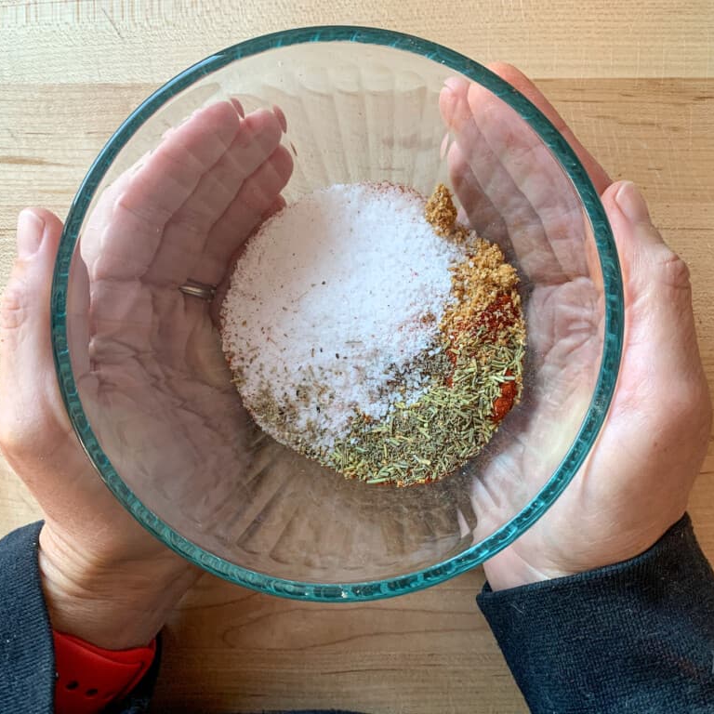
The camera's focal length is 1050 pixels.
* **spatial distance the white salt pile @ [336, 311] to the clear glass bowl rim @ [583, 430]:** 10cm.
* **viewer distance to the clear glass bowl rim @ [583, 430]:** 32cm.
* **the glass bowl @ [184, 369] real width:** 19cm.
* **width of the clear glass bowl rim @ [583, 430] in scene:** 17cm.
